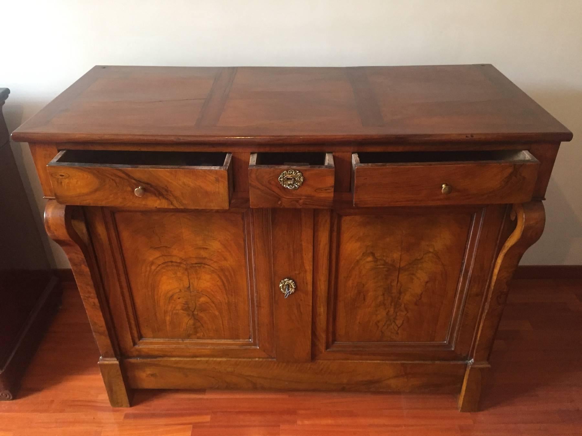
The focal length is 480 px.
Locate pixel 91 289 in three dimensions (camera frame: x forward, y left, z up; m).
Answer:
(1.18, 0.49, -0.18)

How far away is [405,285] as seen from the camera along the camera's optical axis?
1.19m

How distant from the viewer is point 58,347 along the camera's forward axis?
1.60 m

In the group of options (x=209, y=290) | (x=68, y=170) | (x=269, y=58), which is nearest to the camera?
(x=68, y=170)

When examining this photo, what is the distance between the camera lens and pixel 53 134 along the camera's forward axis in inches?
38.7

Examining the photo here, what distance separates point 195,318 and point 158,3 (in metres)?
0.89

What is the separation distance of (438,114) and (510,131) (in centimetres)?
15

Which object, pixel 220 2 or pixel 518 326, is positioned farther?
pixel 518 326

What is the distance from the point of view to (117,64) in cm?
146

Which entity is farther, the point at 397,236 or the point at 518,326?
the point at 518,326

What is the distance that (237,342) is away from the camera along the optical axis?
1.30 m

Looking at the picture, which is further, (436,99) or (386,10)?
(386,10)

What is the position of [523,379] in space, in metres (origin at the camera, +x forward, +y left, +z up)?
(1.48, -0.72, -0.50)

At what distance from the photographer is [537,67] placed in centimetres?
145

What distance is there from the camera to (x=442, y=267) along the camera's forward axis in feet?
3.83

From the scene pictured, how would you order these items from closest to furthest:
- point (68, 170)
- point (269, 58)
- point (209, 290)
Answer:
point (68, 170)
point (209, 290)
point (269, 58)

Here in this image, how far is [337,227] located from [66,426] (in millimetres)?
963

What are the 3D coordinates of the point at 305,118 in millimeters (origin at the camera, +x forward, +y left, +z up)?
(1042, -31, 216)

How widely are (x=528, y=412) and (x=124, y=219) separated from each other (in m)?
1.23

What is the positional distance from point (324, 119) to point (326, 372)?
0.71 m

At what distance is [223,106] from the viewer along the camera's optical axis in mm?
1110

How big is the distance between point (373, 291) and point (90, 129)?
753 mm

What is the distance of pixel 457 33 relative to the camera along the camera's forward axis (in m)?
1.41
